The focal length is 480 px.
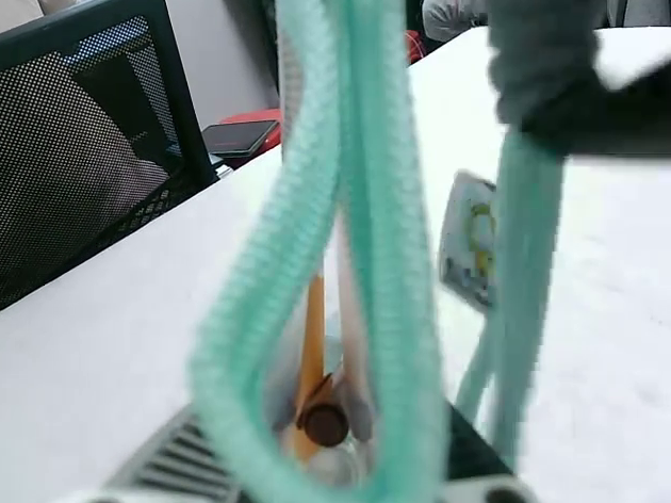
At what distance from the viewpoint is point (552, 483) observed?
0.205 m

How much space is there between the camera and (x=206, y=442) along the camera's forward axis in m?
0.122

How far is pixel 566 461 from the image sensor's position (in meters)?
0.210

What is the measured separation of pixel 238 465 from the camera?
0.381ft

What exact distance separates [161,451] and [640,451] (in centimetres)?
19.5

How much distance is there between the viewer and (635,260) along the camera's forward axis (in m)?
0.282

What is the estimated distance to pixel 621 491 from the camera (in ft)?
0.636

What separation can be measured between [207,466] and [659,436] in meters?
0.194

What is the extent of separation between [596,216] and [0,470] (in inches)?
16.80

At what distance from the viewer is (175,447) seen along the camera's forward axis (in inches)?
4.80

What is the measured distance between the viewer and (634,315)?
0.838 ft

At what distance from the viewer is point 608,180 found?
13.36 inches

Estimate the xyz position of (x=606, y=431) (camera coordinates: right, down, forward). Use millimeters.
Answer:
(121, 80, 215)

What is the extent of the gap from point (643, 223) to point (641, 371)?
11.2 centimetres

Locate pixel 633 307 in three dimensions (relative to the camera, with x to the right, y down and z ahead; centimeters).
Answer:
(16.0, 3.0, 25.9)

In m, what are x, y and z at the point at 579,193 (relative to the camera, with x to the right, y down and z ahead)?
(0.171, -0.041, 0.340)
